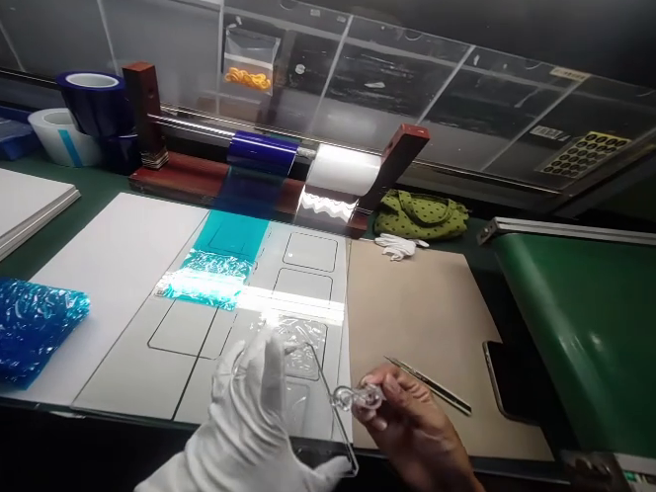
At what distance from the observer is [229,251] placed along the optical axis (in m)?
0.62

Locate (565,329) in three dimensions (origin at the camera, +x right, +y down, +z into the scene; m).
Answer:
(0.344, 0.158, 0.508)

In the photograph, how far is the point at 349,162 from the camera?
60.0cm

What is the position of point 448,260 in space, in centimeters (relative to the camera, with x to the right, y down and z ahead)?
(29.5, 4.5, 80.2)

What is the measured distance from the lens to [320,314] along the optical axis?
59.9 cm

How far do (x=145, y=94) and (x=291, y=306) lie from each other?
587 mm

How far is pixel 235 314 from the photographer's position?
550 millimetres

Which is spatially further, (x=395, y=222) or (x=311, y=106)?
(x=395, y=222)

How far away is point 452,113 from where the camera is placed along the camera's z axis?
62.7 cm

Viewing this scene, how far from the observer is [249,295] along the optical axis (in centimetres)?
58.0

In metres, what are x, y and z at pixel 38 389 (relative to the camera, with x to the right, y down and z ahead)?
(-0.393, 0.257, 0.411)

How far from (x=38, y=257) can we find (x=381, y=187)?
71.1 cm

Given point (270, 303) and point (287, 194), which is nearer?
point (270, 303)

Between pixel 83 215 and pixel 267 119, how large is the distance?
492 millimetres

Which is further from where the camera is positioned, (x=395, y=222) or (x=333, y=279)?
(x=395, y=222)

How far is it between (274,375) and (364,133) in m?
0.70

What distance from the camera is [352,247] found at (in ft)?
2.43

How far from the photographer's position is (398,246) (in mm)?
758

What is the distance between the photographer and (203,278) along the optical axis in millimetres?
568

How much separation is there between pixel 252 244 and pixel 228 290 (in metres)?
0.13

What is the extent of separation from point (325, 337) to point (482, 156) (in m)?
0.64
